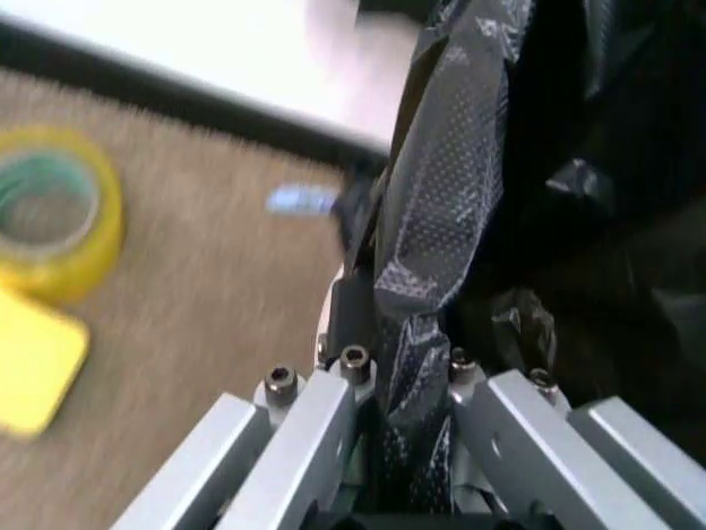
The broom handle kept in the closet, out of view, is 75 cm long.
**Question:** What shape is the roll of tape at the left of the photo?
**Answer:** It is a round ring with a hole in the middle.

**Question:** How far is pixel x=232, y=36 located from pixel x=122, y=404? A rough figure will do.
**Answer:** 295 mm

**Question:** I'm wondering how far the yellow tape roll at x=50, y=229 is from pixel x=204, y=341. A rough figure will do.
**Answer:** 162 mm

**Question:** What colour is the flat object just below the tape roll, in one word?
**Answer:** Yellow

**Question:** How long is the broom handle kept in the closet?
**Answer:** 75 cm long

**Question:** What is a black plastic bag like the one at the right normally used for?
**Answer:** It is normally used for holding and throwing away rubbish.

